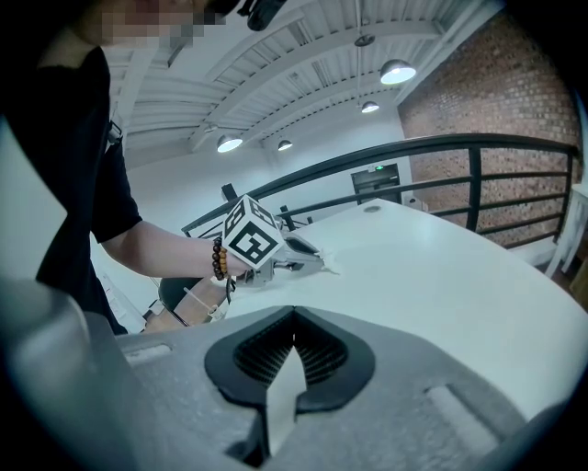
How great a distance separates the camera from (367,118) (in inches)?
142.94

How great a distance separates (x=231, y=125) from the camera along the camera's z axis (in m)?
3.03

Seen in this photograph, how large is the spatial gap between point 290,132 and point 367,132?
9.450ft

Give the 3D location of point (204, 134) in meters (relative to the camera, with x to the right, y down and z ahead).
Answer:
(-2.037, -2.298, 2.360)

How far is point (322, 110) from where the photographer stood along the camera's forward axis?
12.907ft

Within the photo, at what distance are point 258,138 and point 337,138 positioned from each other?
3091mm

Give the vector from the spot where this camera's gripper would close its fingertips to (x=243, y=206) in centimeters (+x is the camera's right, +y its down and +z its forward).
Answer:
(-6.9, -9.9, 9.0)

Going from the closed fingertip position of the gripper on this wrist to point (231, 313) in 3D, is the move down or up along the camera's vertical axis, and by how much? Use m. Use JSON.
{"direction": "down", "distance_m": 0.119}

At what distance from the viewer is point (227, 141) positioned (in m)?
2.00

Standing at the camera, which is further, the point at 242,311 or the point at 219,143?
the point at 219,143

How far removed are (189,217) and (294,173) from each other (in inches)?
121.17

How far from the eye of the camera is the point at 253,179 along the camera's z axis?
15.250 feet

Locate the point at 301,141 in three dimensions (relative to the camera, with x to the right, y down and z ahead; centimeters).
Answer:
(24.1, -373.6, 476.7)

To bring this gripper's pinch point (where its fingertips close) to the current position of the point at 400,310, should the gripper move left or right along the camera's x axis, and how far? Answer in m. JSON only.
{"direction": "right", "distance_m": 0.157}

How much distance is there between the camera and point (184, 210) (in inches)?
101.63

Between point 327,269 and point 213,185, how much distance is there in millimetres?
4020

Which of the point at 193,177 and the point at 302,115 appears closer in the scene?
the point at 193,177

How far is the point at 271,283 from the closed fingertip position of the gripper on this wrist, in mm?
238

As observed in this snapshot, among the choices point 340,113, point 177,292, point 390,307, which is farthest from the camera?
point 340,113

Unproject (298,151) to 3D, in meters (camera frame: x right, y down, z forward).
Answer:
(0.101, -3.427, 5.014)

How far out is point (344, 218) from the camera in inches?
20.04

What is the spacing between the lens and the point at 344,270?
27.8cm

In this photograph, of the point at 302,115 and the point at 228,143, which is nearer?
the point at 228,143

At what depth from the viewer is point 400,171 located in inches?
169.10

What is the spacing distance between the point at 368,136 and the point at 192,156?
550.8cm

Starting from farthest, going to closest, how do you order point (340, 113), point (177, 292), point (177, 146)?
point (340, 113) → point (177, 146) → point (177, 292)

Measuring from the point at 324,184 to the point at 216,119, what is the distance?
4.33 metres
